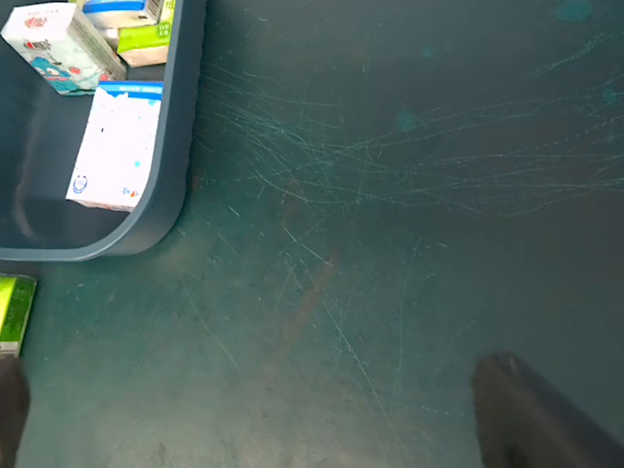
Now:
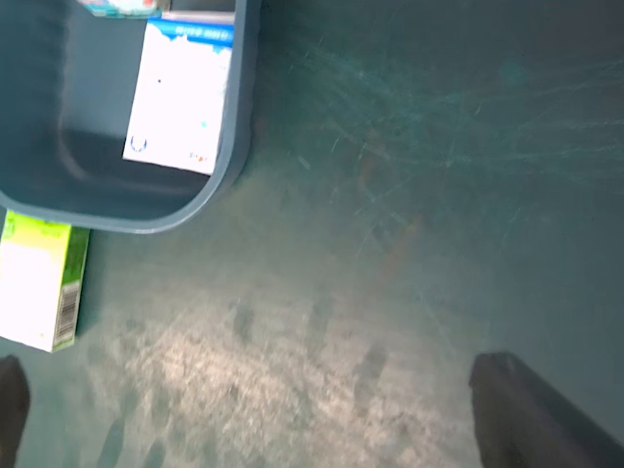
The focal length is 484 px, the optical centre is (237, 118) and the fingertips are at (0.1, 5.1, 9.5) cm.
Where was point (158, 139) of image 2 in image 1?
[96, 177]
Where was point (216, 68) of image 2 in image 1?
[149, 116]
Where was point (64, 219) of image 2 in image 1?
[8, 264]
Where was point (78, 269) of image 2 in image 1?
[18, 327]
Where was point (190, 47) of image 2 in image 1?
[129, 102]
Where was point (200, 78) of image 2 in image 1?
[136, 125]
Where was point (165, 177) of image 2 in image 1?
[104, 222]
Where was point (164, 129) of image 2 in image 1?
[102, 169]
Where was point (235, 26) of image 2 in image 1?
[165, 81]
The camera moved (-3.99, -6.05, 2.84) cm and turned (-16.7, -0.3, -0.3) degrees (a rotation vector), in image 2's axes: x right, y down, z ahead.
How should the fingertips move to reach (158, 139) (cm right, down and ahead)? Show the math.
Same point in image 1: (96, 177)
Lens distortion: small
Without the rotation = (96, 177) rotated by (16.7, 0.3, 0.3) degrees = (98, 34)
Shift in y = 34 - 139 = -105 px
Pixels from centre = 34 - 118 = -84 px
Depth = (focal length * move down - pixels from centre * move ahead) / shift = (484 * (-6.05) - (-84) * 2.84) / (-105) = (-2928.2 - (-238.56)) / (-105) = -2689.64 / (-105) = 25.6 cm
Right of the camera = (x - centre x) * depth / focal length = (158 - 237) * 25.6 / 484 = -4.2 cm
Down from the camera = (y - centre y) * depth / focal length = (139 - 118) * 25.6 / 484 = 1.1 cm
From the fingertips = (right, down, depth) - fingertips = (-4.2, 1.1, 25.6) - (0.1, 5.1, 9.5) = (-4.3, -4.0, 16.1) cm
Would closing now pinch that exact spot? no
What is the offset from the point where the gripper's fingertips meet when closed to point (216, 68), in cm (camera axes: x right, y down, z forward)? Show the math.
Same point in image 1: (149, 116)
Lens distortion: small
Without the rotation = (149, 116) rotated by (16.7, 0.3, 0.3) degrees = (148, -30)
Shift in y = -30 - 68 = -98 px
Pixels from centre = -30 - 118 = -148 px
Depth = (focal length * move down - pixels from centre * move ahead) / shift = (484 * (-6.05) - (-148) * 2.84) / (-98) = (-2928.2 - (-420.32)) / (-98) = -2507.88 / (-98) = 25.6 cm
Right of the camera = (x - centre x) * depth / focal length = (216 - 237) * 25.6 / 484 = -1.1 cm
Down from the camera = (y - centre y) * depth / focal length = (68 - 118) * 25.6 / 484 = -2.6 cm
From the fingertips = (right, down, depth) - fingertips = (-1.1, -2.6, 25.6) - (0.1, 5.1, 9.5) = (-1.2, -7.7, 16.1) cm
Would closing now pinch that exact spot? no
